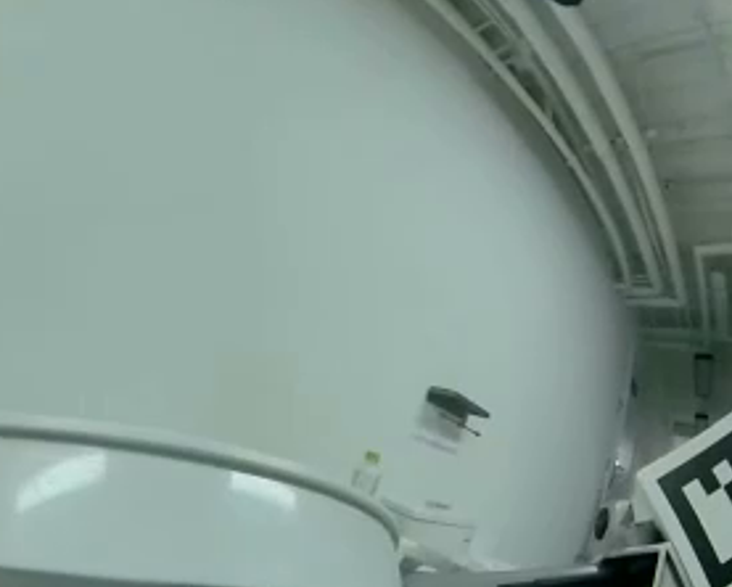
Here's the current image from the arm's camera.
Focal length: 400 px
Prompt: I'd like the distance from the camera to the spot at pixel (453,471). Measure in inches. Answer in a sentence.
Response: In this image, the depth of the spot at pixel (453,471) is roughly 58.6 inches.

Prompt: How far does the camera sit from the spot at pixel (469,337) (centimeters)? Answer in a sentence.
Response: The z-distance from the camera to the spot at pixel (469,337) is 157.6 centimeters.

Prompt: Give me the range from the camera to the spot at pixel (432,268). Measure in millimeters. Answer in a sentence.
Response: The estimated depth of the spot at pixel (432,268) from the camera is 1440 millimeters.

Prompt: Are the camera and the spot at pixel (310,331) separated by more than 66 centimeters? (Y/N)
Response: Y

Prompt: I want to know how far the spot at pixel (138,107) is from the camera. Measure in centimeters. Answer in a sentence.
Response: From where the picture was taken, the spot at pixel (138,107) is about 78.7 centimeters away.

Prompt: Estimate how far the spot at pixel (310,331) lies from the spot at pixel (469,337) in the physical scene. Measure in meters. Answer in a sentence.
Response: The spot at pixel (310,331) lies at a distance from the spot at pixel (469,337) of about 0.748 meters.

